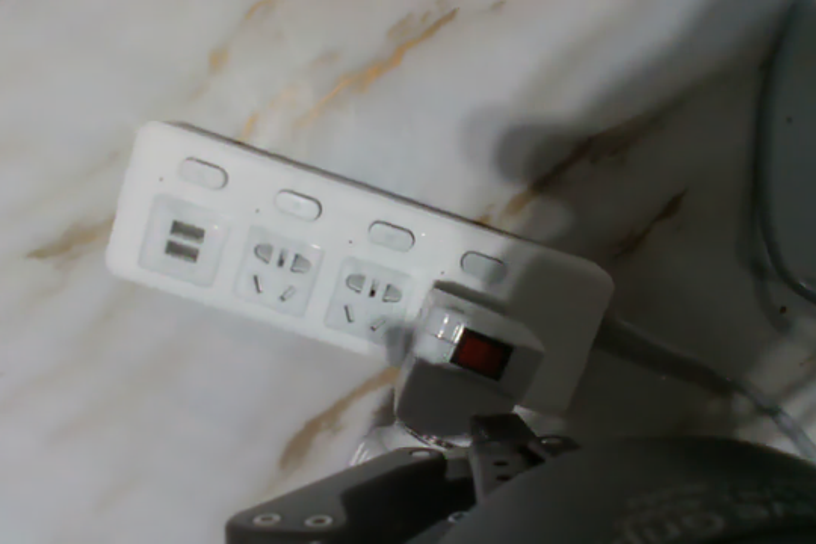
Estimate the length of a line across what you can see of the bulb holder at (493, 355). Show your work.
True size ≈ 4.3 cm
Opposite edges: (410, 353), (525, 395)
Apparent size = √((525 - 410)² + (395 - 353)²) = 122 px
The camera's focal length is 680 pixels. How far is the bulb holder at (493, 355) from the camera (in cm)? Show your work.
Depth = focal length · true size / apparent size = 680 · 4.3 / 122 = 24.0 cm
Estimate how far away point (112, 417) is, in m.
0.34
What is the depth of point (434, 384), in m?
0.24
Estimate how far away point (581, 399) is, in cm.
33.6
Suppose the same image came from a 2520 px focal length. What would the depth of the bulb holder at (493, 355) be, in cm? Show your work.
Depth = focal length · true size / apparent size = 2520 · 4.3 / 122 = 88.8 cm
